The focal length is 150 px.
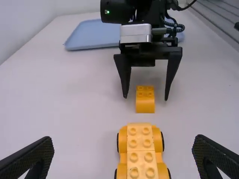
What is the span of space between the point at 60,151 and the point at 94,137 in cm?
5.3

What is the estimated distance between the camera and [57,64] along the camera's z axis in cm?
40.6

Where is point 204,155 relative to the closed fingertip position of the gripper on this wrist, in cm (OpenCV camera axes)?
(4.6, 0.3, -1.2)

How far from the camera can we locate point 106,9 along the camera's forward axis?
229 millimetres

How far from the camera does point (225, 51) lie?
1.231 feet

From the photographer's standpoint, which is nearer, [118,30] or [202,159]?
[202,159]

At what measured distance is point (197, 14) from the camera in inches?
23.19

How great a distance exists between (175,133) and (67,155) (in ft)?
0.529

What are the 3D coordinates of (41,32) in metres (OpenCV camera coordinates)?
(-0.349, -0.250, 0.618)

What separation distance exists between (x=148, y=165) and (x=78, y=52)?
38.7 centimetres

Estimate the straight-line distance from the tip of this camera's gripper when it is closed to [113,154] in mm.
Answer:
122

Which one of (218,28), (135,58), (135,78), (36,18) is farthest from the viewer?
(36,18)

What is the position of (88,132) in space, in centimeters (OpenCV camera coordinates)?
(-5.4, 6.6, 23.3)

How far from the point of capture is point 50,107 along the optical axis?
28.2 centimetres

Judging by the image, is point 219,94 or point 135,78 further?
point 135,78

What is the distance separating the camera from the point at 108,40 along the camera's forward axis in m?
0.480

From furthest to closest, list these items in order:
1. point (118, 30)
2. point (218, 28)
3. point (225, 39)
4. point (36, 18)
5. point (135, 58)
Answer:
point (36, 18)
point (118, 30)
point (218, 28)
point (225, 39)
point (135, 58)

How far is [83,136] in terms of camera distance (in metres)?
0.228

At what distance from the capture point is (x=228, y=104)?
0.822 ft

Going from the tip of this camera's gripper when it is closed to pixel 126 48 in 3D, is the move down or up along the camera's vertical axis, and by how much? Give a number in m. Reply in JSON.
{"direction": "up", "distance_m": 0.107}

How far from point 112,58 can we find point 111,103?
169 mm

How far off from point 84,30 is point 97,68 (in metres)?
0.280

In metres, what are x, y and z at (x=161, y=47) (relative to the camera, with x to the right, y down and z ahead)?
(0.062, -0.070, 0.232)

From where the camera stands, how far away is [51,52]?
46.4 cm

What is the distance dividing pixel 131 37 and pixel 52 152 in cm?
15.4

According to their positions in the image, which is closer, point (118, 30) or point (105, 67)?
point (105, 67)

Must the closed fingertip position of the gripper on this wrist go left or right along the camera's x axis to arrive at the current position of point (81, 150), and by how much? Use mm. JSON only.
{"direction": "left", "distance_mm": 60}
